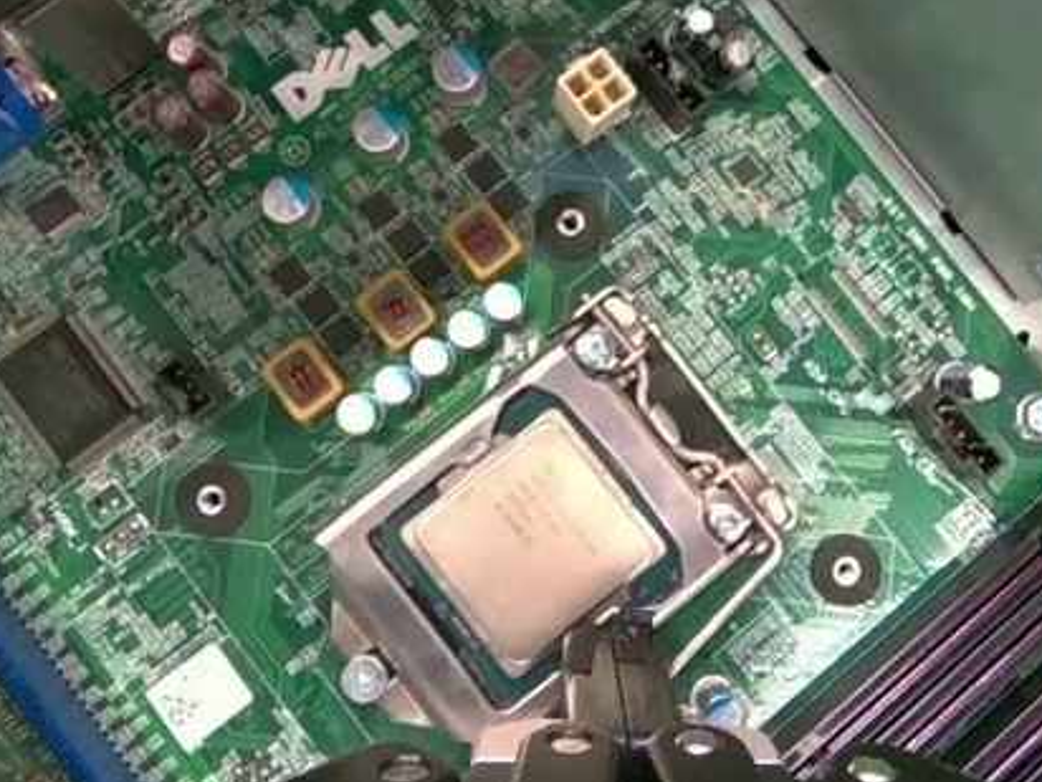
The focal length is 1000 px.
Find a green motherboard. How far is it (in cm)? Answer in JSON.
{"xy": [808, 299], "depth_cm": 17.7}
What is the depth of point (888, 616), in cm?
17.1
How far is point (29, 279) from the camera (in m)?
0.17
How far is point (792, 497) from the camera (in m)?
0.17
